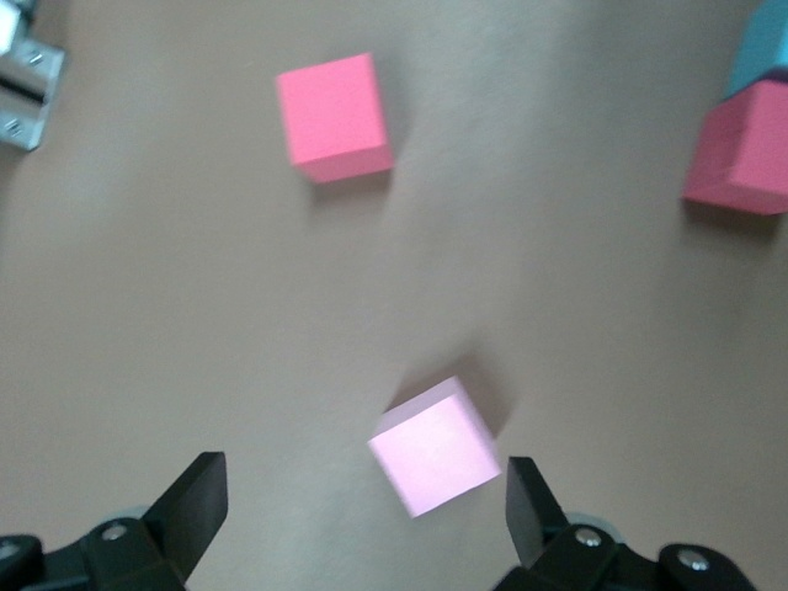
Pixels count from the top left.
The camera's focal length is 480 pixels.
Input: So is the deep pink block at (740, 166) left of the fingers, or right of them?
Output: I'm going with right.
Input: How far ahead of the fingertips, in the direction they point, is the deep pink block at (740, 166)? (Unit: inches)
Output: 5.2 inches or so.
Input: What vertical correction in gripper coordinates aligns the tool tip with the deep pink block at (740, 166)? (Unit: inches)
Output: Shift 5.2 inches up.
